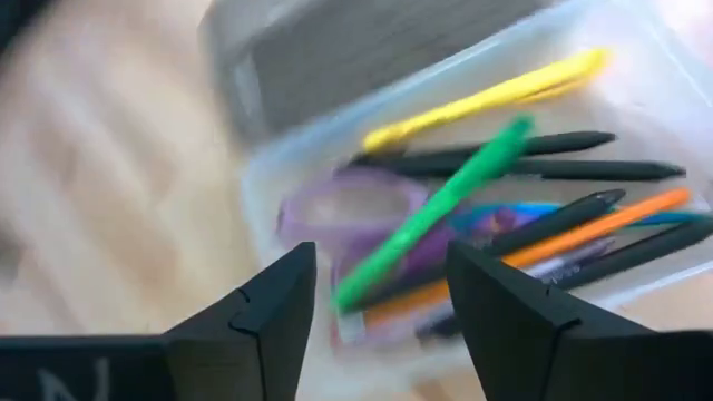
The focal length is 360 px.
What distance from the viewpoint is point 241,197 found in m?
0.25

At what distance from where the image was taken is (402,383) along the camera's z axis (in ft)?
0.61

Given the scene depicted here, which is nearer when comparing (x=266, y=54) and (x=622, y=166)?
(x=622, y=166)

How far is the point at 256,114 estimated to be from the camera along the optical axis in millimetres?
265

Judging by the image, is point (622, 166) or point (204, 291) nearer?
point (622, 166)

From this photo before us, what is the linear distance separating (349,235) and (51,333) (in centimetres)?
24.3

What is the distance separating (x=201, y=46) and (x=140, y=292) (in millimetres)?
203

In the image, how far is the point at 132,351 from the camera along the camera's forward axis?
33mm

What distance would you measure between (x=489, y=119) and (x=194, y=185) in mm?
207

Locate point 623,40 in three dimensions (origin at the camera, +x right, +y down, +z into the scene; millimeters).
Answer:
(144, -86, 194)

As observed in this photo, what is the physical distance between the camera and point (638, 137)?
18.2 cm

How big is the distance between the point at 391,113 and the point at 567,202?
102 millimetres

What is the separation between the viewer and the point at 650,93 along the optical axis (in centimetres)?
18.6

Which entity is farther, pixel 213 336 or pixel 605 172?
pixel 605 172

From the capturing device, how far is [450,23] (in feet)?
0.77

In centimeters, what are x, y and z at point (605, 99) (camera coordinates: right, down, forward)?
(13.3, -5.4, 19.1)

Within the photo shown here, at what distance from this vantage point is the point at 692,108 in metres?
0.18
